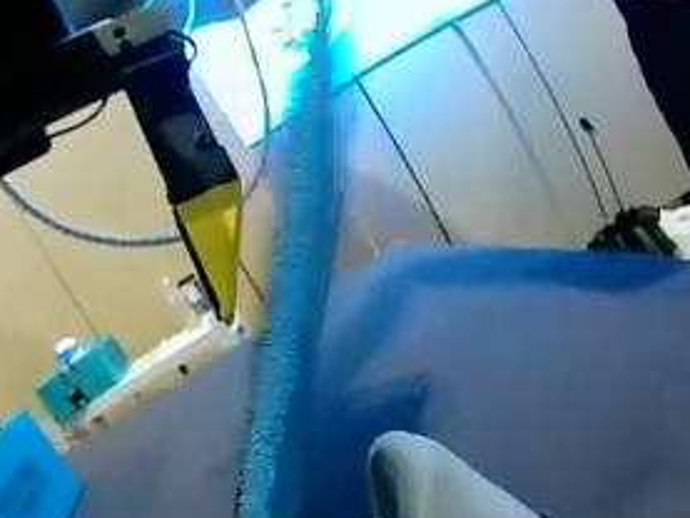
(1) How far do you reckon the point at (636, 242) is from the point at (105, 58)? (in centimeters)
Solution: About 232.0 cm.
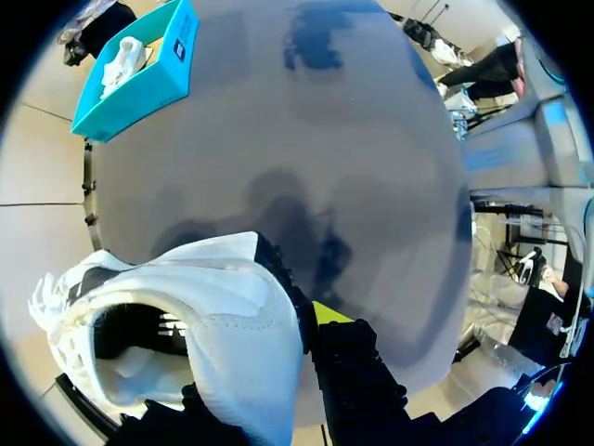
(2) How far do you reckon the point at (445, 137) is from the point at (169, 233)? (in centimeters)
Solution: About 67.2 cm.
